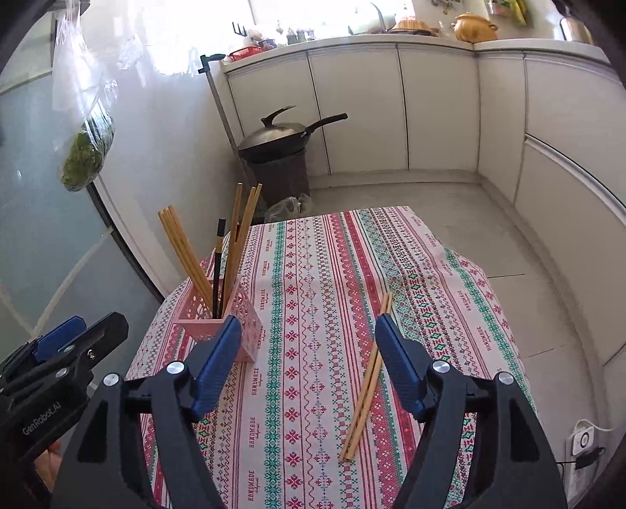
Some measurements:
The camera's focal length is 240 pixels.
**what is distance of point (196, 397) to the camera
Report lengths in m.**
0.064m

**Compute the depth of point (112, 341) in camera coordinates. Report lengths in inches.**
4.0in

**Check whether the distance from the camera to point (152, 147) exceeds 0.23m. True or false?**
True

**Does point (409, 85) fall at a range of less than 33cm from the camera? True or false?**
False

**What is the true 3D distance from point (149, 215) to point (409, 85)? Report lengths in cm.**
113.2cm

